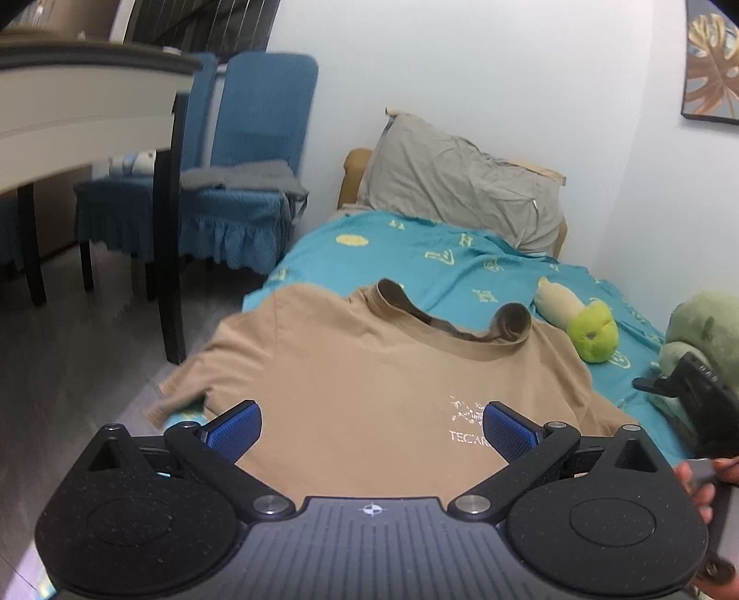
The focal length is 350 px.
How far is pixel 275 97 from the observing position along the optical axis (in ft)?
3.406

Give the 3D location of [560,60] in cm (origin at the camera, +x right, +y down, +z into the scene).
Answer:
(72.5, -100.3, 89.7)

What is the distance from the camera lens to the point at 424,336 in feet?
1.420

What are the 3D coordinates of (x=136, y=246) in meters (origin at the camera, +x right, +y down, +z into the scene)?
(-0.742, -0.226, 0.870)

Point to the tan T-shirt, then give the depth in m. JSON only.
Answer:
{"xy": [369, 369], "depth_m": 0.362}

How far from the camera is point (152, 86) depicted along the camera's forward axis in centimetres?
40.7

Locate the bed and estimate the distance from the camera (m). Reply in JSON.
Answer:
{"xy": [415, 258], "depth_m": 0.723}

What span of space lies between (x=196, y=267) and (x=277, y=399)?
1.230 meters

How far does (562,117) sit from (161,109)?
130.8cm

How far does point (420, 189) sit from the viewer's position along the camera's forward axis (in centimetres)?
100.3

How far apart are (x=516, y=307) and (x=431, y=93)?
38.71 inches

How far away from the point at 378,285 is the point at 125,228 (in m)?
0.892

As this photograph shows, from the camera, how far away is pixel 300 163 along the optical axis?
119.4 cm

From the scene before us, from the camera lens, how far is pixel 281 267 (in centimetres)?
62.2

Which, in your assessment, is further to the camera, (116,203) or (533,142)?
(533,142)

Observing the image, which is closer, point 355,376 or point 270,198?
point 355,376

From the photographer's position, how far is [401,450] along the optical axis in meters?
0.282

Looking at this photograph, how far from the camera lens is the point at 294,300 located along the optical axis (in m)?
0.413
